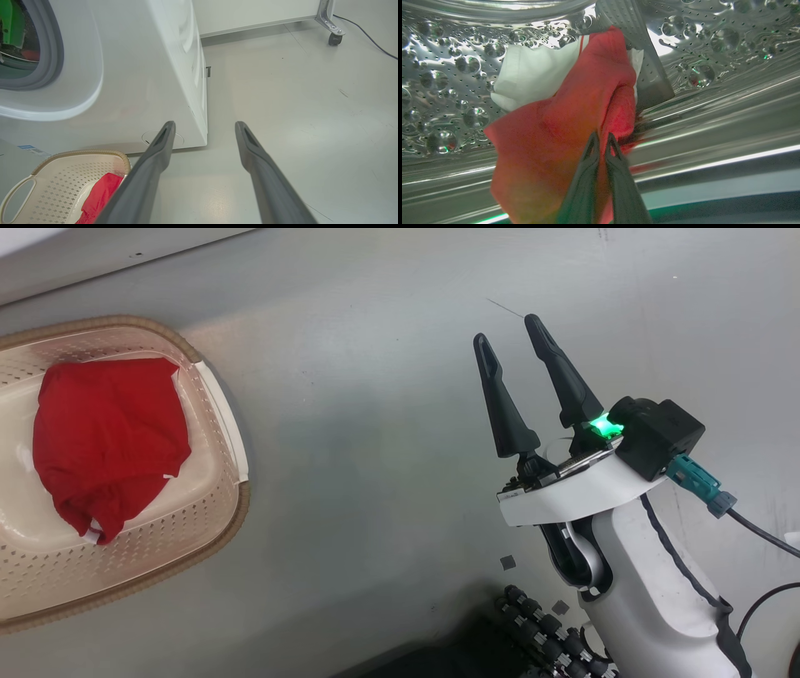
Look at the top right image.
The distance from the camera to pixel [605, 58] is 14.7 centimetres.
